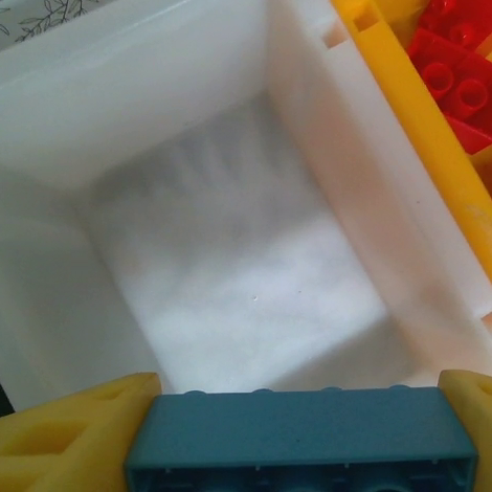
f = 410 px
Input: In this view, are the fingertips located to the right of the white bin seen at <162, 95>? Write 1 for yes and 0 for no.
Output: 1
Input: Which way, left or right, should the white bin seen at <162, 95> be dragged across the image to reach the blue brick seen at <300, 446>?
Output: right
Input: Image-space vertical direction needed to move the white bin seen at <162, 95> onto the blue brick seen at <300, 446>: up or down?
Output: down
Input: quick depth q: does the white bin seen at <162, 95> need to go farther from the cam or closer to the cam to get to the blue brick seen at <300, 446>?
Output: closer
